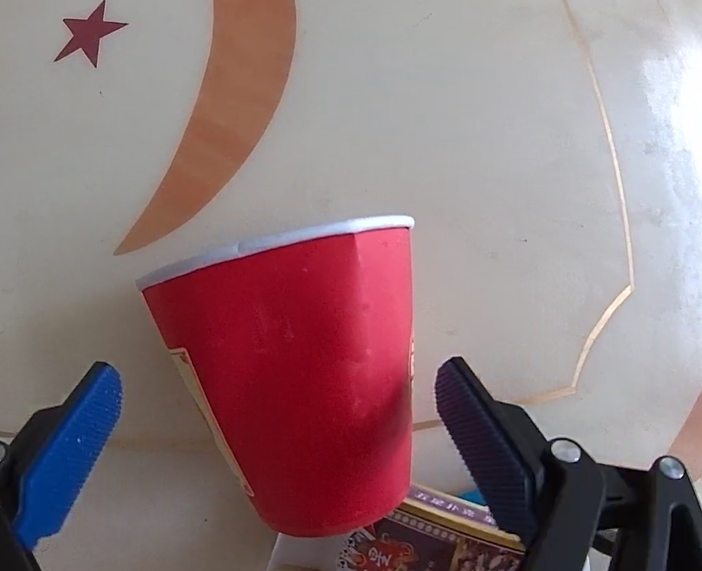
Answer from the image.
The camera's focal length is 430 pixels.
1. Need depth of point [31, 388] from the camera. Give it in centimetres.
~14.4 centimetres
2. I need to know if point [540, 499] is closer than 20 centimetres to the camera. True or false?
true
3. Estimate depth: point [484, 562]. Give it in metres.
~0.113 metres
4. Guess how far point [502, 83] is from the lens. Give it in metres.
~0.166 metres
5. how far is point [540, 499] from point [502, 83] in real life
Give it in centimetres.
~16.4 centimetres
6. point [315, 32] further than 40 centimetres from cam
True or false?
false
